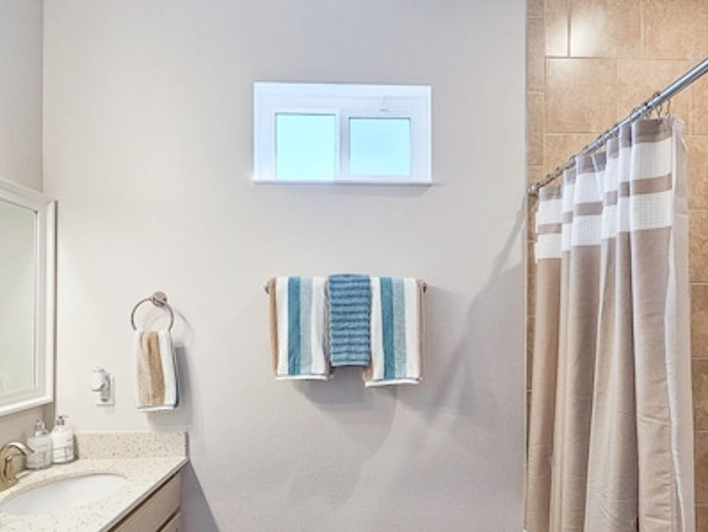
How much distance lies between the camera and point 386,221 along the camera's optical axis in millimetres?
1784

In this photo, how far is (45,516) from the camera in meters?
1.20

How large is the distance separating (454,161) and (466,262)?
0.38 metres

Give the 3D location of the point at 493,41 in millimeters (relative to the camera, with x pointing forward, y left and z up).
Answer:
(1845, -527, 824)

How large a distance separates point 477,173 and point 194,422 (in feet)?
4.60

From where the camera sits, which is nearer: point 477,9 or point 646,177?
point 646,177

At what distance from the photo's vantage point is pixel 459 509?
166 cm

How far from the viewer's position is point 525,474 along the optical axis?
1.65 meters

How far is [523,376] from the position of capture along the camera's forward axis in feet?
5.61

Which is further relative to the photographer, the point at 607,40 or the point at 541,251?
the point at 607,40

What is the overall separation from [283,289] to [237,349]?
1.02 feet

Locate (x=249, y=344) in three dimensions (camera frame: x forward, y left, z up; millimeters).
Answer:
(1749, 383, -299)

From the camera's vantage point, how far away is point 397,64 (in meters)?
1.85

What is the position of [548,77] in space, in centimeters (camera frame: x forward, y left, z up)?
(183, -73, 70)

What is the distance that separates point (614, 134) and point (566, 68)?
2.62 ft

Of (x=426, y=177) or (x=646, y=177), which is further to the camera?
(x=426, y=177)

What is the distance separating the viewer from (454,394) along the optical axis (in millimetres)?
1713

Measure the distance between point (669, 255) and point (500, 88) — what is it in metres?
1.05

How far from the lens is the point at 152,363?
164cm

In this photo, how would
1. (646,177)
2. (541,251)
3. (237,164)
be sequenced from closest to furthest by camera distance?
(646,177)
(541,251)
(237,164)

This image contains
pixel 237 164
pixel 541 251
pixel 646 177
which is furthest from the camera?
pixel 237 164

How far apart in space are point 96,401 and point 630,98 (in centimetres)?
228

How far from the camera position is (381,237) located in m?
1.78
